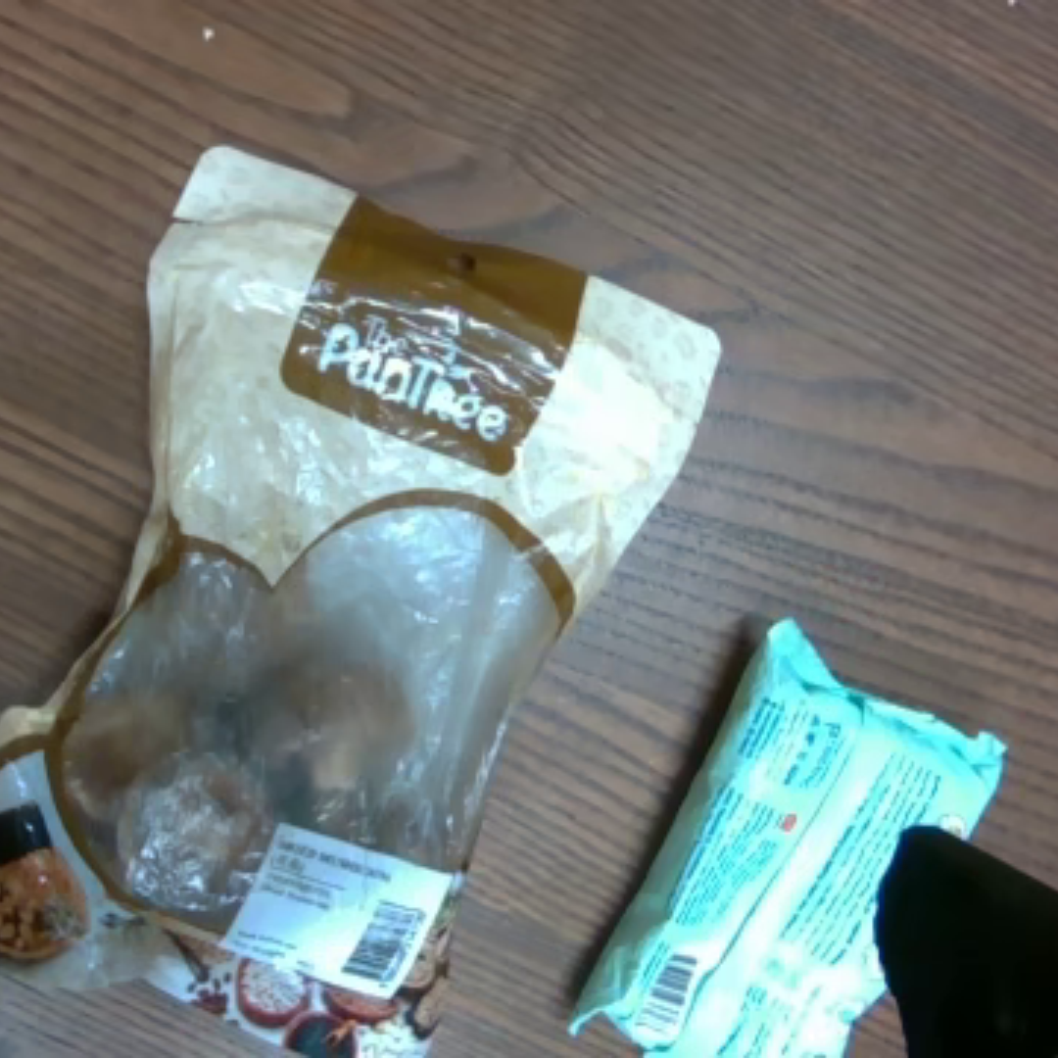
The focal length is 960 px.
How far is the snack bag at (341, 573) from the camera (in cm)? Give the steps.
Physical size ≈ 20.8 cm
Edges: (189, 1000), (459, 245)
Size in the image = √((459 - 189)² + (1000 - 245)²) = 802 px
Distance = focal length · physical size / size in the image = 960 · 20.8 / 802 = 24.9 cm
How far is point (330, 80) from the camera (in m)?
0.27
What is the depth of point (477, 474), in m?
0.26
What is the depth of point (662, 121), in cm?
27.7
